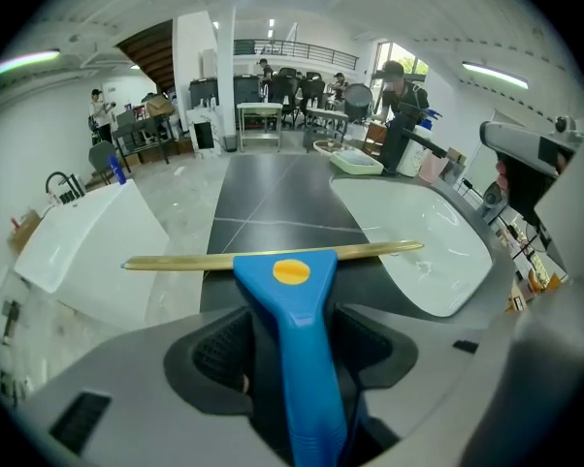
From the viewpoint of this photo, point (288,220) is 19 centimeters away.
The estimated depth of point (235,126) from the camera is 238 centimeters.
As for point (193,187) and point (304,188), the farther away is point (193,187).
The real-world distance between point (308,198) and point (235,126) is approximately 316 centimeters.
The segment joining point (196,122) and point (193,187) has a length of 118 centimeters.
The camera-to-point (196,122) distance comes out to 173 centimeters.
